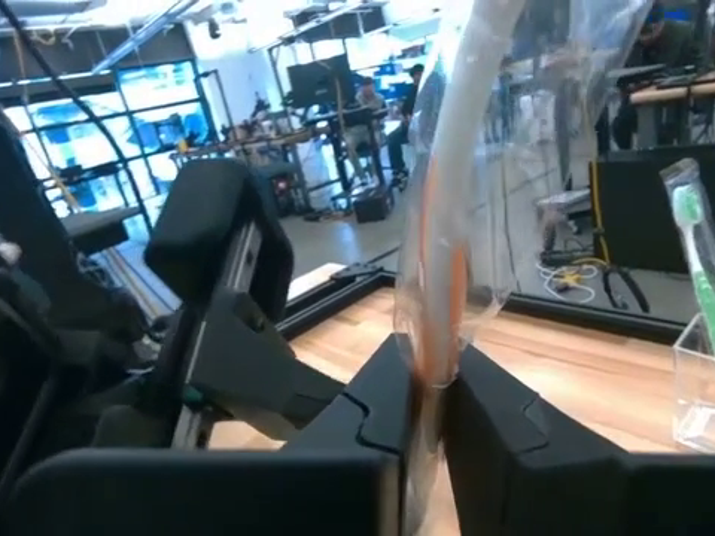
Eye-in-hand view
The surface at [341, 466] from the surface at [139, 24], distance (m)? 5.635 m
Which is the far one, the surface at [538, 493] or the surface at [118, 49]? the surface at [118, 49]
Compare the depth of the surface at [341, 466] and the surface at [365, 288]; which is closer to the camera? the surface at [341, 466]
